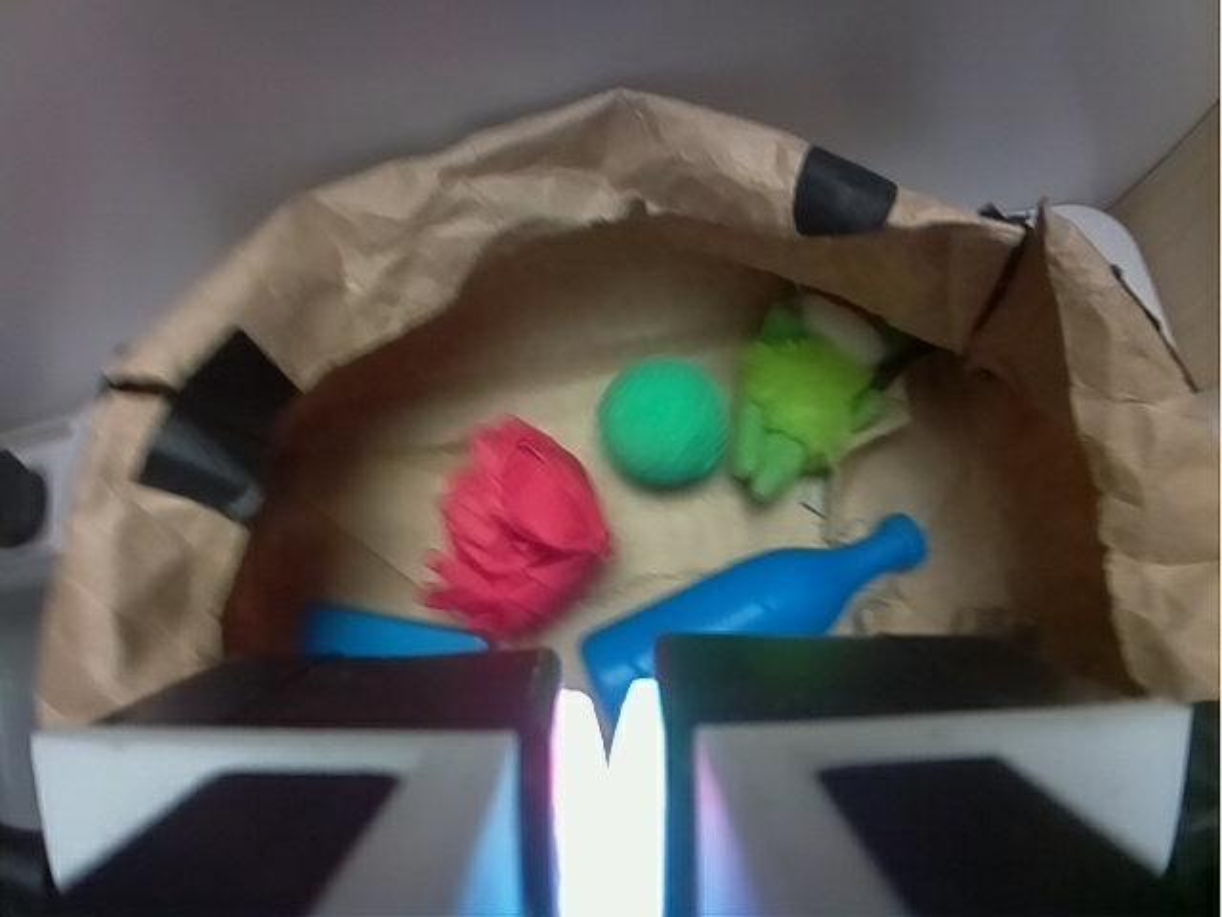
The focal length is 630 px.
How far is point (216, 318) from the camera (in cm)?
12.8
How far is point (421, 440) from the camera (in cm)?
21.3
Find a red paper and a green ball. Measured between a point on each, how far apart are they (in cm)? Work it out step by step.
Red paper: at (520, 511), depth: about 17.3 cm
Green ball: at (663, 425), depth: about 18.7 cm
Gap across the image: about 4.8 cm
Depth gap = 18.7 - 17.3 = 1.4 cm
Total distance = sqrt(gap across the image^2 + depth gap^2) = sqrt(4.8^2 + 1.4^2) = 5.0 cm
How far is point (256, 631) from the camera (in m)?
0.21
